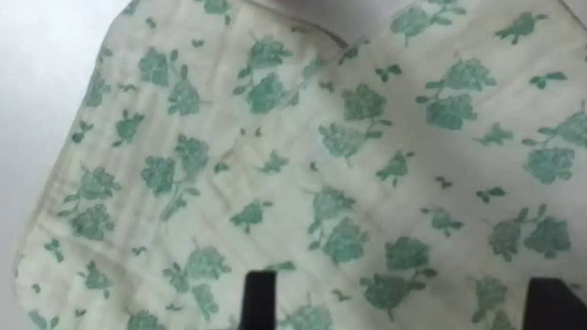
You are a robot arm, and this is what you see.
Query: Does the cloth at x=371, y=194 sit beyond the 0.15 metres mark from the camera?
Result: Yes
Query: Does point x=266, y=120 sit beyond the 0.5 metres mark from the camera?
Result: No
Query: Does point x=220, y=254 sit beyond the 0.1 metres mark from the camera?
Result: Yes
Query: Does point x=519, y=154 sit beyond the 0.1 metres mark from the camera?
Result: Yes
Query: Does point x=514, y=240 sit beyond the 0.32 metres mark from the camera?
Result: No
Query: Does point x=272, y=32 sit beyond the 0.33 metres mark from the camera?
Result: No
